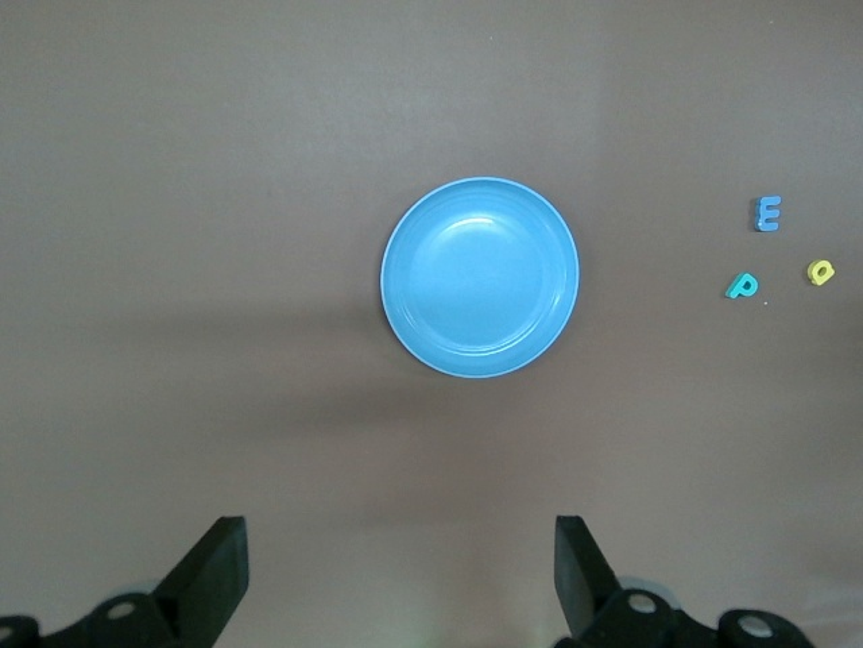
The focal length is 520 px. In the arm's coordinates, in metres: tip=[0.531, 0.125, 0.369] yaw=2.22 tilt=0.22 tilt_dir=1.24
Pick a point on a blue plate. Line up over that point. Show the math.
Blue plate: at (480, 259)
Where the gripper would land: (378, 293)
Gap right in the picture ~ 0.104 m
Gap up in the picture ~ 0.031 m
Picture right, in the arm's axes = (cos(yaw), sin(yaw)) = (cos(2.22), sin(2.22)) = (-0.605, 0.797)
Picture up, in the arm's axes = (-sin(yaw), cos(yaw)) = (-0.797, -0.605)
Move = gap right * picture right + gap up * picture up = 0.104 * (-0.605, 0.797) + 0.031 * (-0.797, -0.605) = (-0.088, 0.064) m
Goal = tip + move = (0.531, 0.125) + (-0.088, 0.064) = (0.443, 0.189) m
Distance to move = sqrt((-0.088)**2 + 0.064**2) = 0.109 m
Lined up before the move (within 0.02 m)? 0.109 >= 0.02, so no
